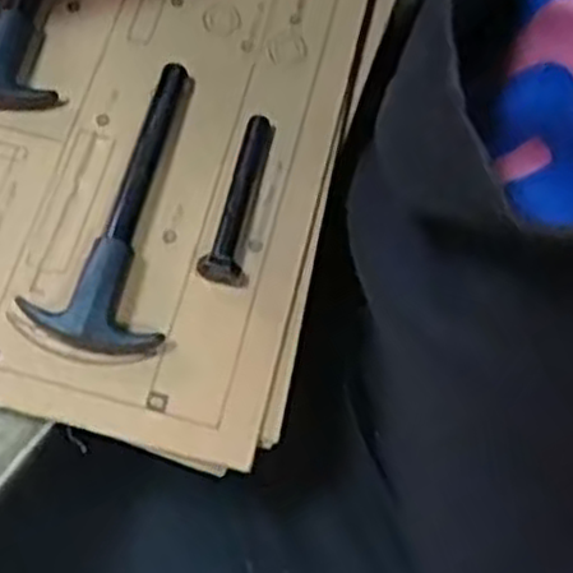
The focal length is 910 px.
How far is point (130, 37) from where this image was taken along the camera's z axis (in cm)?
40.6

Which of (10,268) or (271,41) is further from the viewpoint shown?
(271,41)

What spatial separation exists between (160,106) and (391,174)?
0.483ft

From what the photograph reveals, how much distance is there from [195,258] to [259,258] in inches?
1.02

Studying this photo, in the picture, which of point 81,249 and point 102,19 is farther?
point 102,19

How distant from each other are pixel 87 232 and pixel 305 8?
0.149 m

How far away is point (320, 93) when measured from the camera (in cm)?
40.4

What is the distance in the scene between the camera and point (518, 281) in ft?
0.738

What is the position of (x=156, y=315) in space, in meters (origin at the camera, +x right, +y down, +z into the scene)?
(-0.051, 0.011, 0.357)

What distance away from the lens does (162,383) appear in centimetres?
34.8

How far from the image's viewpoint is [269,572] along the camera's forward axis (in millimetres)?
398

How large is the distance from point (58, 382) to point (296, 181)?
129 millimetres

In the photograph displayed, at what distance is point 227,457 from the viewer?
34.0 centimetres

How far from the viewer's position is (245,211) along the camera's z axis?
377mm

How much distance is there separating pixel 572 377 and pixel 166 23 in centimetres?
26.9

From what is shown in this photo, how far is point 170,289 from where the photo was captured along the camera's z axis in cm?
36.3

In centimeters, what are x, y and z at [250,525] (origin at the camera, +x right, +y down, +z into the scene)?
(-1.6, 10.2, 40.4)

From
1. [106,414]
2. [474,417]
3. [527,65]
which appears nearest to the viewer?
[527,65]

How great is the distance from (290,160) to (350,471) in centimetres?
13.5

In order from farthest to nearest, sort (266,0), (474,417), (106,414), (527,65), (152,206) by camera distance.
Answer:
1. (266,0)
2. (152,206)
3. (106,414)
4. (474,417)
5. (527,65)

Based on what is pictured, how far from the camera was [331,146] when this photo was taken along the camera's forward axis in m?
0.397

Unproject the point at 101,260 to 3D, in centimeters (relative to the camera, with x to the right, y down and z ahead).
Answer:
(-7.1, -1.0, 34.8)

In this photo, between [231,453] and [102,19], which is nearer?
[231,453]
